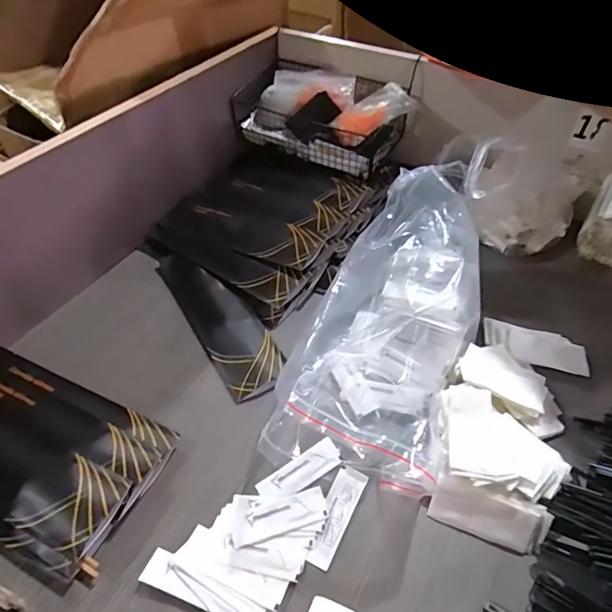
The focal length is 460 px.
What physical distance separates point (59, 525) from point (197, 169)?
54.6 cm

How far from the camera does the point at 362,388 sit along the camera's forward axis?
1.765 ft

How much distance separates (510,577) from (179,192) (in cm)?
66.9

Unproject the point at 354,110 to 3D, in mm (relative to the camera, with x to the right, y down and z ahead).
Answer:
(78, -315, 735)

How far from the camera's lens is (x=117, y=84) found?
70.0 centimetres

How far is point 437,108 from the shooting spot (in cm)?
76.4

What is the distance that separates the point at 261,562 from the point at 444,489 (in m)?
0.19

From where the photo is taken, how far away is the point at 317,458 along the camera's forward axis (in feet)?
1.60

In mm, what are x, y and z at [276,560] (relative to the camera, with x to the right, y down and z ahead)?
(-28, 235, 421)

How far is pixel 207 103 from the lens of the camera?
71.9 centimetres

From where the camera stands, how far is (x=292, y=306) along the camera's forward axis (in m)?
0.63

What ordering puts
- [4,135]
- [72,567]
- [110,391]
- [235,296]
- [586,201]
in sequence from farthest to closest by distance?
[4,135], [586,201], [235,296], [110,391], [72,567]

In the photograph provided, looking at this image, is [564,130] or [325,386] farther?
[564,130]

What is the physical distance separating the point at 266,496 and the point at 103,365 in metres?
0.26

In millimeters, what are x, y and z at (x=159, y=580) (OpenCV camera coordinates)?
(-131, 246, 410)

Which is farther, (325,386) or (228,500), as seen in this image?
(325,386)

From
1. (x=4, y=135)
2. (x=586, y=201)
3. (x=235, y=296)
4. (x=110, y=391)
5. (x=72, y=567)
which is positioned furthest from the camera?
(x=4, y=135)

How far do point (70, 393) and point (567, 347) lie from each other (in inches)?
24.50

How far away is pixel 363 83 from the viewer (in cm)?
78.5

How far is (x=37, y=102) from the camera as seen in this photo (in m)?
0.78

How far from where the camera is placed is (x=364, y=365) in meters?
0.55

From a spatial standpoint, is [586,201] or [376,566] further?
[586,201]

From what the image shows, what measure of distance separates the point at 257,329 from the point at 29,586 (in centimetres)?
34.4
